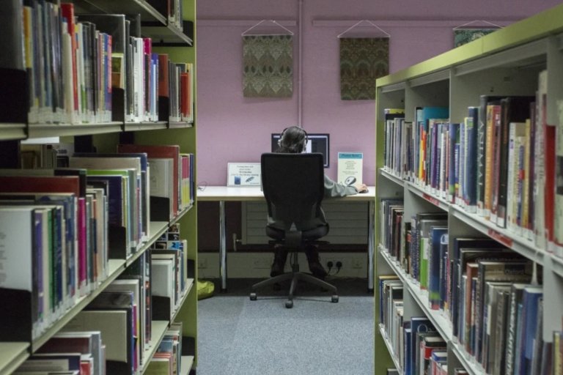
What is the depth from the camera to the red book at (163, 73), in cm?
249.6
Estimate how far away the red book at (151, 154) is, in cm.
260.4
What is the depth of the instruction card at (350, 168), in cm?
506.2
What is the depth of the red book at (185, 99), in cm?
290.0
